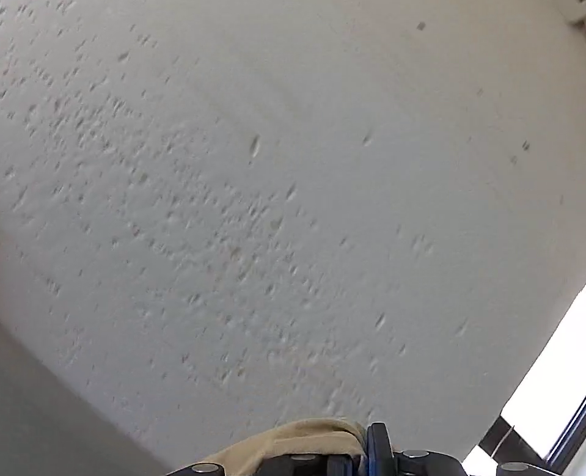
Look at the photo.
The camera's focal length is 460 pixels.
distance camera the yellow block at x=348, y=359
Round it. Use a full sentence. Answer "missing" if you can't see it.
missing
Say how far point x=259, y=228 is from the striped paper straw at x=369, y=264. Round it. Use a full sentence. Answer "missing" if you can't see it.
missing
